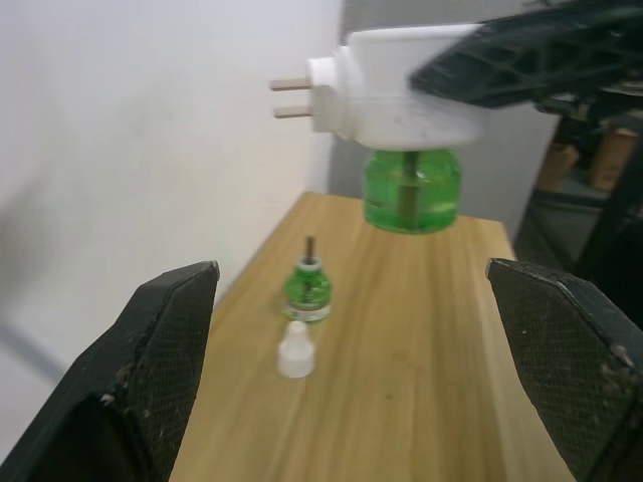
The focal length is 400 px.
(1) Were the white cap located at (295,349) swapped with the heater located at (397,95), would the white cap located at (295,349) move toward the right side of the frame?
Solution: Yes
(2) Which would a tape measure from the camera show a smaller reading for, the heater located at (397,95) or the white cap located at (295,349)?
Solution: The heater
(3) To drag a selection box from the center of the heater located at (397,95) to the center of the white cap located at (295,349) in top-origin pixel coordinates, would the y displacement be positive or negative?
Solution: Positive
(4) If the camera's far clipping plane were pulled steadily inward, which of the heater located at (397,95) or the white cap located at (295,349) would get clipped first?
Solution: The white cap
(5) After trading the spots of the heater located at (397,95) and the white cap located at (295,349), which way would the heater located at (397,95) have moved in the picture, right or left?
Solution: Left
